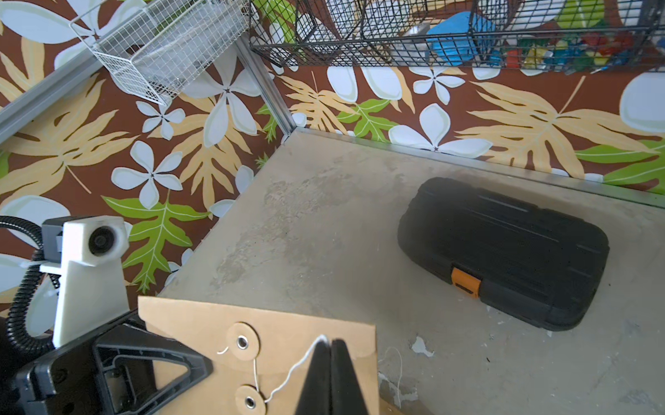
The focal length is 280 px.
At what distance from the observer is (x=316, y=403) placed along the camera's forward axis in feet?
0.228

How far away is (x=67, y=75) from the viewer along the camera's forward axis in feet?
1.565

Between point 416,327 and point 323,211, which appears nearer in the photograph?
point 416,327

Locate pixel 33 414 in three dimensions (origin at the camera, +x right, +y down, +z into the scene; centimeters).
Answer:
(-18.4, 11.9, 17.4)

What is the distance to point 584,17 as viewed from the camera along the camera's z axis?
12.17 inches

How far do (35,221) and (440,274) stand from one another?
2.396 ft

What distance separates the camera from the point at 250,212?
732 mm

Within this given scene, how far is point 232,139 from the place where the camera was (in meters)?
0.785

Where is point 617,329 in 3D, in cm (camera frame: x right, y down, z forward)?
(35.6, 14.2, 36.3)

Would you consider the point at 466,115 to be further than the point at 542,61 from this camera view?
Yes

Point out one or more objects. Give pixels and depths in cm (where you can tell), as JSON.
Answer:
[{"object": "disc", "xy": [250, 401], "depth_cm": 18.8}, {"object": "string", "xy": [292, 370]}]

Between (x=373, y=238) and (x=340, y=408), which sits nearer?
(x=340, y=408)

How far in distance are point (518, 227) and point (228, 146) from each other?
700mm

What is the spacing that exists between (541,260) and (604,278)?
4.34 inches

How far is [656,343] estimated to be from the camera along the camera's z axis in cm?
34.6

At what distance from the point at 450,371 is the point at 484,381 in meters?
0.041

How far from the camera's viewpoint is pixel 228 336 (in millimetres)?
180

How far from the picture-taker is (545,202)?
1.559 feet
